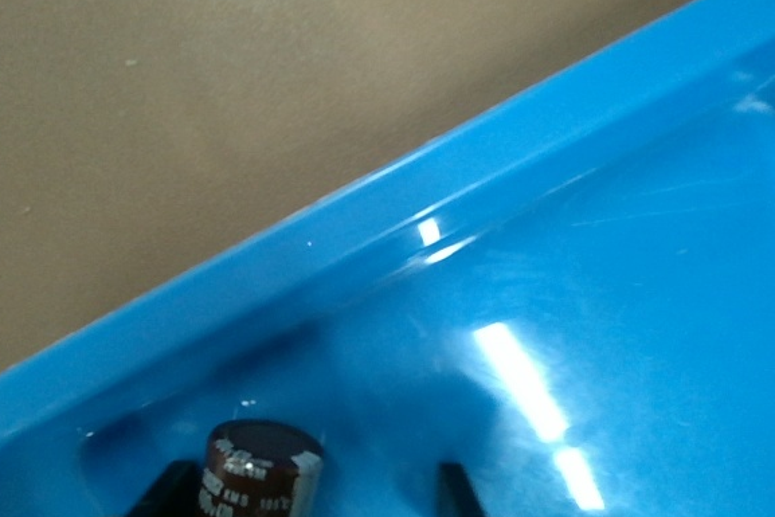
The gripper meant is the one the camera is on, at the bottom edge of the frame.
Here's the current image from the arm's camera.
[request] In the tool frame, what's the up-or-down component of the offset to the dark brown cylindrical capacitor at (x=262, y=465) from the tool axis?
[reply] Offset is 2.8 cm up.
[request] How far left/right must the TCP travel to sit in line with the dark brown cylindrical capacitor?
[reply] Roughly 1.0 cm left.
